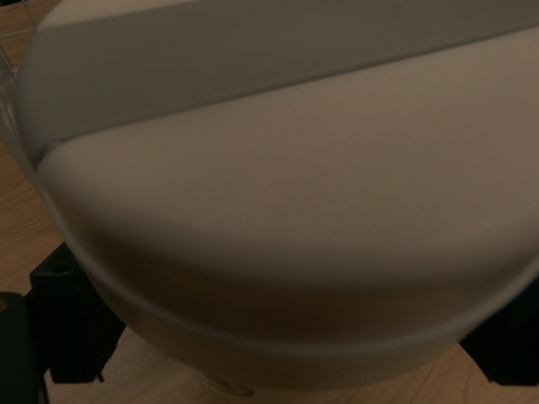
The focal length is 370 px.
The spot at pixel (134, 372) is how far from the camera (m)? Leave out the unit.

0.143

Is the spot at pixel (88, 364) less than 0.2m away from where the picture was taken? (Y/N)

Y.

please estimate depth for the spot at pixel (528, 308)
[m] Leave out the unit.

0.070

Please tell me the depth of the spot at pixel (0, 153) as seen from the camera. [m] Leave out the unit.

0.212

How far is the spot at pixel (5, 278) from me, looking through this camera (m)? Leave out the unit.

0.163

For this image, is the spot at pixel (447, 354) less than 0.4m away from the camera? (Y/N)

Y.

